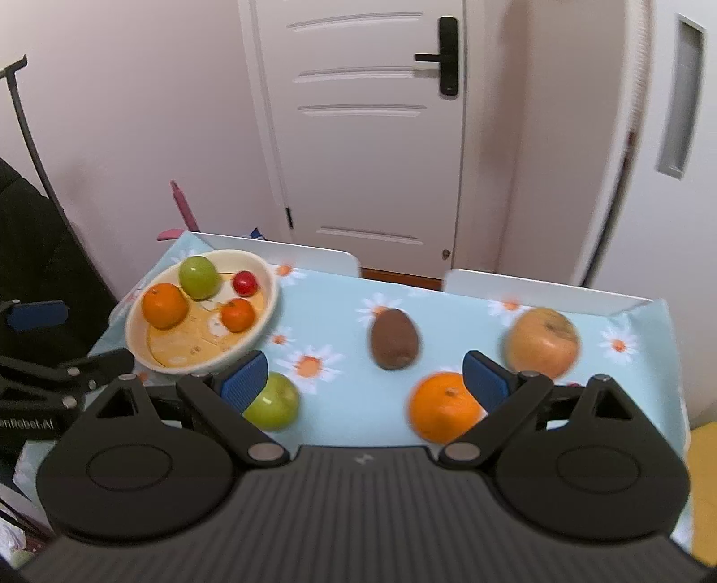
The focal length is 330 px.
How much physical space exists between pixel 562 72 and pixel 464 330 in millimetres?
495

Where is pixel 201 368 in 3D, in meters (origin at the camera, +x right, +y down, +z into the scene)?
(-0.152, 0.088, 0.282)

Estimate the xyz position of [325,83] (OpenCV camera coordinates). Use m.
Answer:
(-0.135, -0.700, 1.071)

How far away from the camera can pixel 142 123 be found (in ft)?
2.37

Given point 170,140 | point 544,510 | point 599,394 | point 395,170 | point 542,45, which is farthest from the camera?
point 395,170

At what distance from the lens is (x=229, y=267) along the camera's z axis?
0.43 metres

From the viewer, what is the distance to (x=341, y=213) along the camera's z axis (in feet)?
4.70

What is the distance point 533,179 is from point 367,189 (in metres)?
0.73

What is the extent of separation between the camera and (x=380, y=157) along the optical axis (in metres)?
1.21

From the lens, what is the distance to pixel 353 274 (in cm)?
40.9

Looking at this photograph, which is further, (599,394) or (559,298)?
(559,298)

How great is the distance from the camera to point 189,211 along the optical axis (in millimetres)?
584

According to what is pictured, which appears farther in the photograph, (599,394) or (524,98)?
(524,98)

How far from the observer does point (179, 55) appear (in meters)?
0.76

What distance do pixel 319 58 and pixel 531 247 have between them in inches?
37.28

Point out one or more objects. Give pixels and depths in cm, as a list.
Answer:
- cream bowl (269, 287): 37.9 cm
- kiwi (395, 338): 30.3 cm
- yellow-red apple (542, 340): 25.1 cm
- green apple (275, 403): 24.8 cm

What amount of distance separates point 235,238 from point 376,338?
0.826 ft

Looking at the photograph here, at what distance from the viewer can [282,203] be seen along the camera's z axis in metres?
1.49
